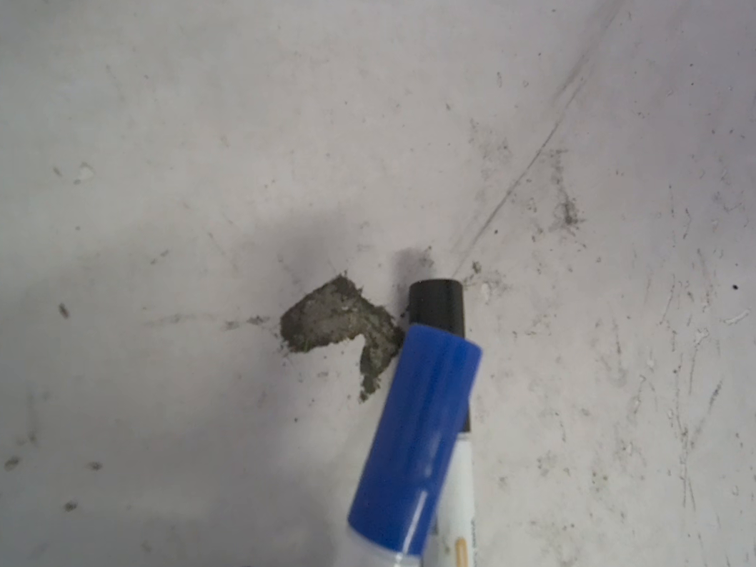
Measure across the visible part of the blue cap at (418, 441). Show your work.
Actual span ≈ 1.3 cm
Opposite edges: (377, 428), (452, 452)
Span in pixels = √((452 - 377)² + (452 - 428)²) = 79 px
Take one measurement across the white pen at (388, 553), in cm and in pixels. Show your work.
Actual span ≈ 1.3 cm
Opposite edges: (344, 540), (421, 564)
Span in pixels = √((421 - 344)² + (564 - 540)²) = 81 px
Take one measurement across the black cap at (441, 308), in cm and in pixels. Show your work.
Actual span ≈ 1.3 cm
Opposite edges: (408, 308), (463, 308)
Span in pixels = 463 - 408 = 55 px
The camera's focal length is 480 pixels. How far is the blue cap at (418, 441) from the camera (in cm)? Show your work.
Distance = focal length · actual span / span in pixels = 480 · 1.3 / 79 = 7.9 cm
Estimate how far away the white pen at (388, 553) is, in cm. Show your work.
Distance = focal length · actual span / span in pixels = 480 · 1.3 / 81 = 7.7 cm
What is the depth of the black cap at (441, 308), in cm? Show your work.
Distance = focal length · actual span / span in pixels = 480 · 1.3 / 55 = 11.3 cm
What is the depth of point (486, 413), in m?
0.130
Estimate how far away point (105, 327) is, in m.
0.095
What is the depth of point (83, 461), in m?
0.090
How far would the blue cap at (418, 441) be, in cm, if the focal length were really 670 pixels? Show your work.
Distance = focal length · actual span / span in pixels = 670 · 1.3 / 79 = 11.0 cm
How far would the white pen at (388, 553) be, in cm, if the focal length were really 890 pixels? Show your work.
Distance = focal length · actual span / span in pixels = 890 · 1.3 / 81 = 14.3 cm
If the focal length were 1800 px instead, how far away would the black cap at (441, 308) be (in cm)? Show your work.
Distance = focal length · actual span / span in pixels = 1800 · 1.3 / 55 = 42.5 cm
